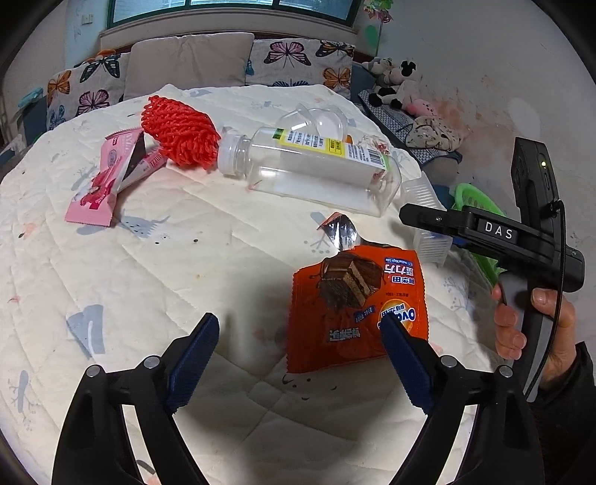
lens-to-quilted table located at <149, 269> distance (cm)	14.4
lens-to-orange snack wrapper located at <358, 310> distance (cm)	13.9
the surface at <382, 210> depth value (cm)	22.7
deeper object, the surface at <353, 308> vs the surface at <297, 146>	surface at <297, 146>
depth of the surface at <463, 257> (cm)	22.4
the surface at <391, 130> depth from viewpoint (cm)	98.6
